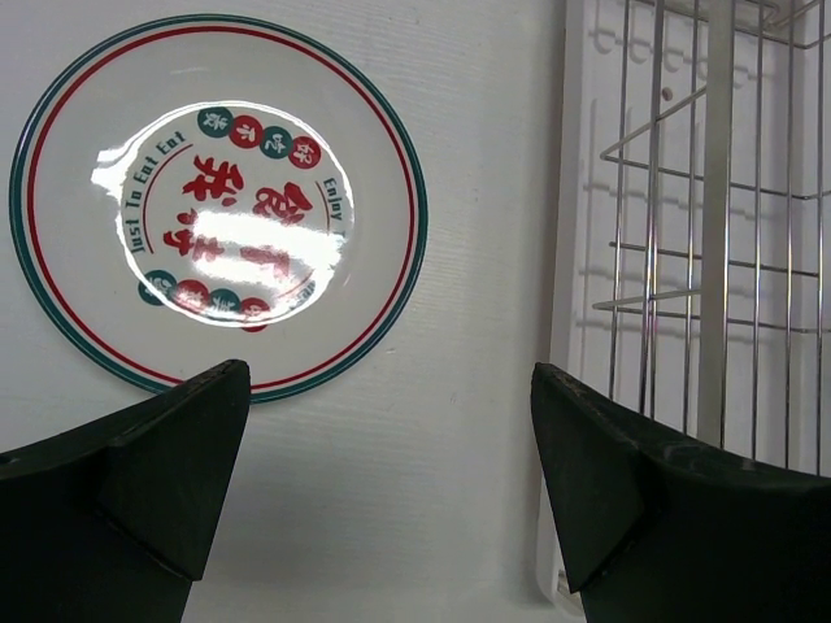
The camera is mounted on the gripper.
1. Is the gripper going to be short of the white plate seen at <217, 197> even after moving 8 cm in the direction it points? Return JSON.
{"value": true}
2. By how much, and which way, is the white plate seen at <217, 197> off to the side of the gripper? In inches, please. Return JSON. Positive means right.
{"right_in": -3.8}
